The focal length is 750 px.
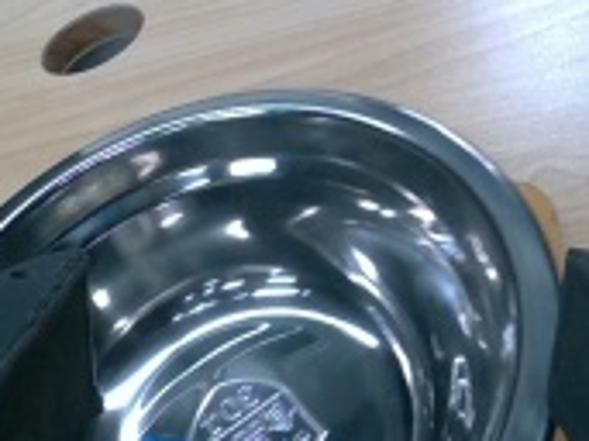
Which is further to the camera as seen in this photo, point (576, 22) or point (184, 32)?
point (184, 32)

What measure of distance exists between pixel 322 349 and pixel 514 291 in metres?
0.066

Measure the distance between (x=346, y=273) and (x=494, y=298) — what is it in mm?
53

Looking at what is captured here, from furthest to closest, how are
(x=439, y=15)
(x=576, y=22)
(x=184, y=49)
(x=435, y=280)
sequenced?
(x=184, y=49) → (x=439, y=15) → (x=576, y=22) → (x=435, y=280)

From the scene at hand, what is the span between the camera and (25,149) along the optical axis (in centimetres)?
28.8

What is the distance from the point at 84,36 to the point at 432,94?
177 mm

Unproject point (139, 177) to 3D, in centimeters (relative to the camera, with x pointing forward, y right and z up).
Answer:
(18.9, -3.9, 1.1)

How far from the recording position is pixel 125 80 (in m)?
0.300

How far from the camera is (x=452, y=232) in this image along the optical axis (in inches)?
6.04

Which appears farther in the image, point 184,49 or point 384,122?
point 184,49

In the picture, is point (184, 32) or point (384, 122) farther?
point (184, 32)

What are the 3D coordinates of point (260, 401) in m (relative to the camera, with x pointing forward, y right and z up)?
(0.172, -0.008, -0.042)

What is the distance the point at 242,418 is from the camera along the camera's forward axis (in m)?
0.170

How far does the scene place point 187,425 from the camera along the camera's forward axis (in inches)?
6.80

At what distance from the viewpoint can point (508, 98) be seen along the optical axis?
0.231m

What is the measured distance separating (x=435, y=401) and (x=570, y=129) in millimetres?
101

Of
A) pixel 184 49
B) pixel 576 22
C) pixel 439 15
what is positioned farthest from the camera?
pixel 184 49

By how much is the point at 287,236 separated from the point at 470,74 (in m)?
0.096

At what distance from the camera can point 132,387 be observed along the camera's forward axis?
0.182 m

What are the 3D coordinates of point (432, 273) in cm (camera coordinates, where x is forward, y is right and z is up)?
(16.3, 2.9, -1.2)

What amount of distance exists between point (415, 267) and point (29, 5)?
28.9 cm

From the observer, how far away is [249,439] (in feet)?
0.546

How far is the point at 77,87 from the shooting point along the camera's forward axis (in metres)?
0.307
